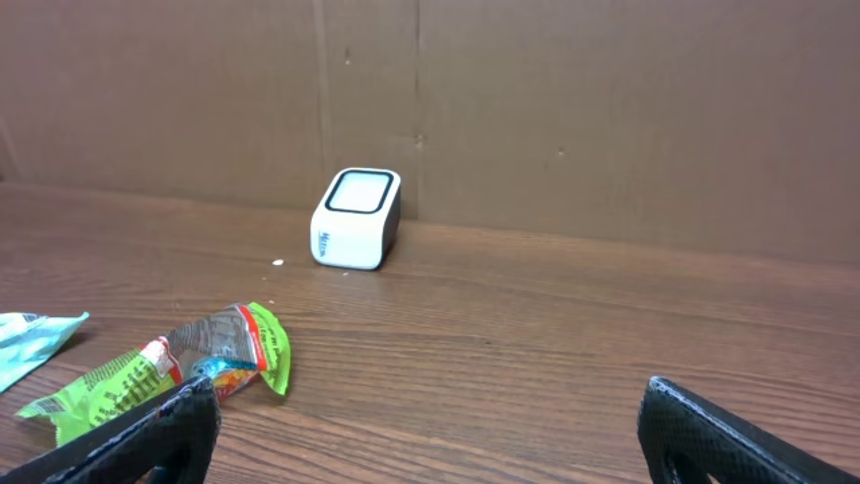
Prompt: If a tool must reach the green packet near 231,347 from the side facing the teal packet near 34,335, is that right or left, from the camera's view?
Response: left

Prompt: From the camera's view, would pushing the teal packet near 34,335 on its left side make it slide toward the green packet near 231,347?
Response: yes

